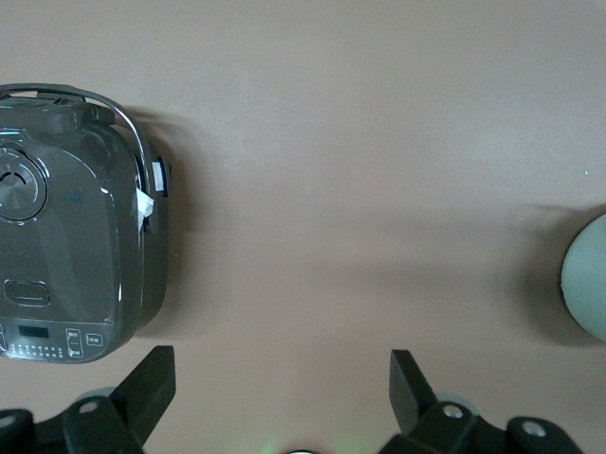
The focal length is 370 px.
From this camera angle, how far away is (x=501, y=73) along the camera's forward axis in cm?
60.0

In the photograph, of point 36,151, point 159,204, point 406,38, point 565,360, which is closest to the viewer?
point 36,151

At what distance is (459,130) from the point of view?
616 millimetres

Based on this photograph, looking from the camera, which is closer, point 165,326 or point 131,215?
point 131,215

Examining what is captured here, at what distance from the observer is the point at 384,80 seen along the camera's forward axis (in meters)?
0.608

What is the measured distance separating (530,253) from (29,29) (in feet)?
3.088

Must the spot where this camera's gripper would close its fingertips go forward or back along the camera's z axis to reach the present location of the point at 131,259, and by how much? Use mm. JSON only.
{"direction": "forward", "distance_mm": 330}

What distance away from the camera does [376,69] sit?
60.6 cm

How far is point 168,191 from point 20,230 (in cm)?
20.2

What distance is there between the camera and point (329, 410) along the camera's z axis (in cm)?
70.3

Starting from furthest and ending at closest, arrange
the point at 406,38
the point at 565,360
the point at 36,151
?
the point at 565,360 > the point at 406,38 > the point at 36,151

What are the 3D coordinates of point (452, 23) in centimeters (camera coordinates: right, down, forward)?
(23.7, -33.8, 59.1)

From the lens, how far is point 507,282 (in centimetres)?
65.2

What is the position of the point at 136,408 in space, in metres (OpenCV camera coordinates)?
(-0.055, 0.058, 0.118)

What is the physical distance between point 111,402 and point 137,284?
0.437 m

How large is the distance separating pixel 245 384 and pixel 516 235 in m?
0.566

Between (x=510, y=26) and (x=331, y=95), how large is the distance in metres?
0.307

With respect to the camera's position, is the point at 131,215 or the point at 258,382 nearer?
the point at 131,215

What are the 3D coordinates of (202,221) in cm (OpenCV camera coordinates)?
(-18.5, -1.7, 65.5)

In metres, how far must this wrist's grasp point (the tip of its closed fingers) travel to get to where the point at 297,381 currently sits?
0.577

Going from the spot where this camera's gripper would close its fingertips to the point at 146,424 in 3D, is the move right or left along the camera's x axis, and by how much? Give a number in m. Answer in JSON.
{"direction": "left", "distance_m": 0.044}

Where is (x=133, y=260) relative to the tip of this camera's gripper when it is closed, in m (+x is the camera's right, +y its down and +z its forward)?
(-0.225, -0.022, 0.335)

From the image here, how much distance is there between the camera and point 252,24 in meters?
0.601

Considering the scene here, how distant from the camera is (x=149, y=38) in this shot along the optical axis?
61.0 cm

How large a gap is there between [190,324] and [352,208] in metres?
0.370

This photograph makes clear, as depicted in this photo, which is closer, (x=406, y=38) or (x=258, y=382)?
(x=406, y=38)

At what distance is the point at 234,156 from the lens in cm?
63.5
